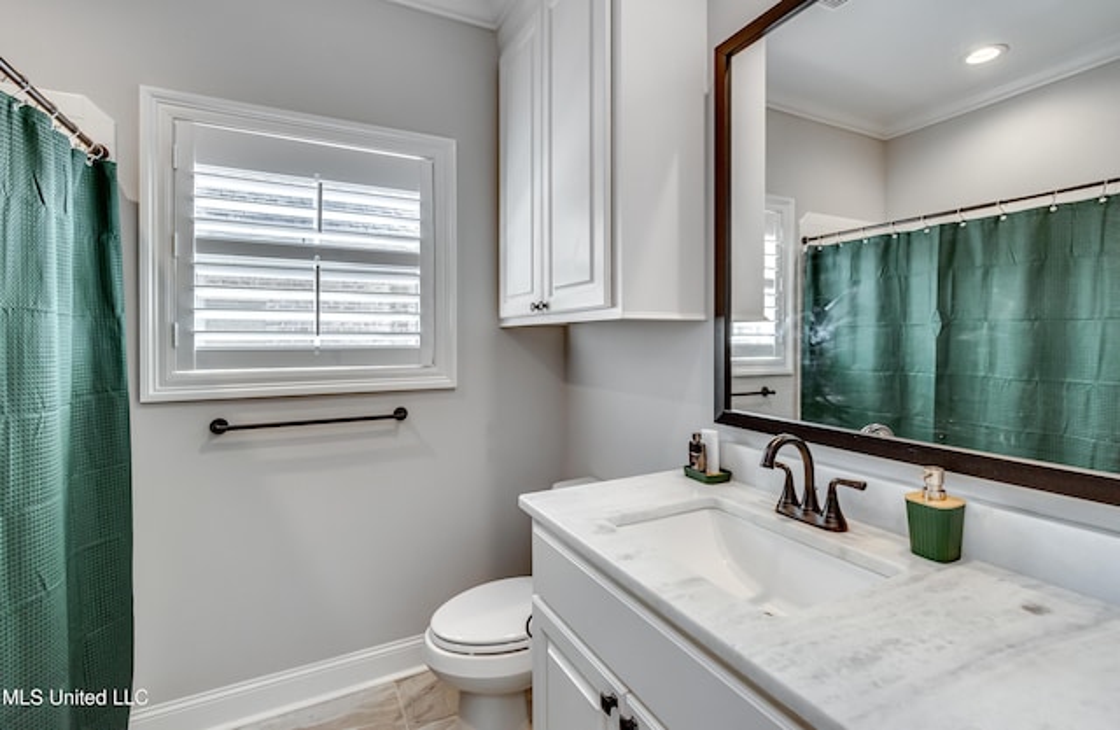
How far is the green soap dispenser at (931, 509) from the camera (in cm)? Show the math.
Opposite edges: (938, 466), (932, 561)
Real span ≈ 16.5 cm
Apparent span = √((938 - 932)² + (561 - 466)²) = 95 px
Focal length ≈ 520 px
Distance = focal length × real span / apparent span = 520 × 16.5 / 95 = 90.3 cm
